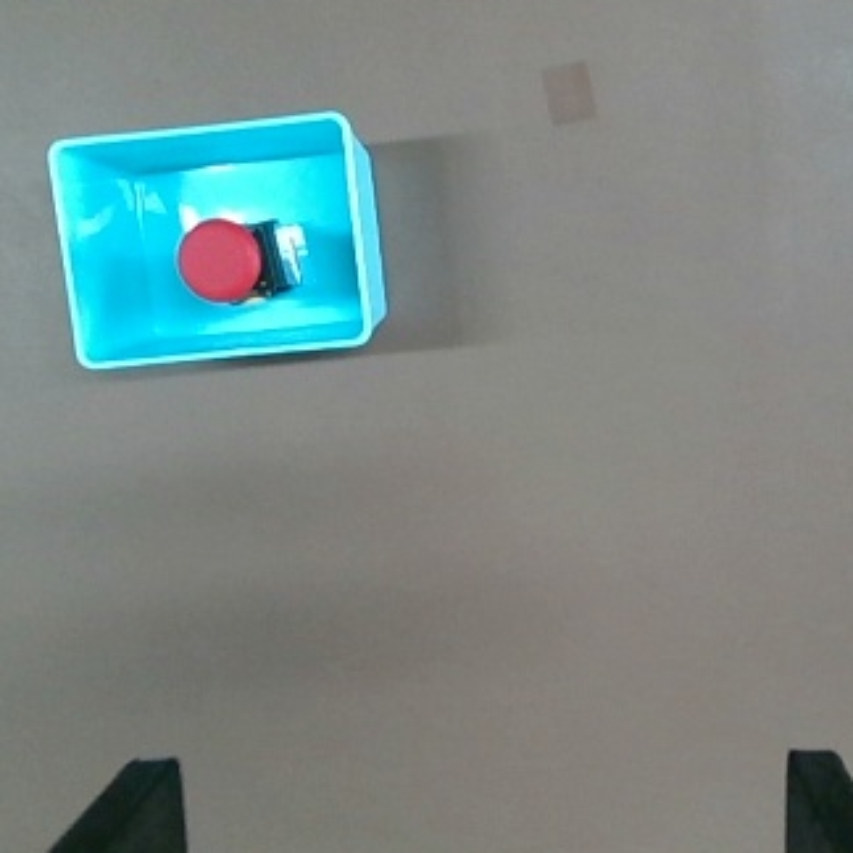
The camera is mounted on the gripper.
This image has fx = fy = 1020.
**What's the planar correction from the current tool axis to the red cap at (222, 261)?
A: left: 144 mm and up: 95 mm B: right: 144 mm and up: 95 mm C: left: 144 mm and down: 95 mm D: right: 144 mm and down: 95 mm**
A: left: 144 mm and up: 95 mm

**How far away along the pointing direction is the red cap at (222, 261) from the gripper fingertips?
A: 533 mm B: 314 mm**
B: 314 mm

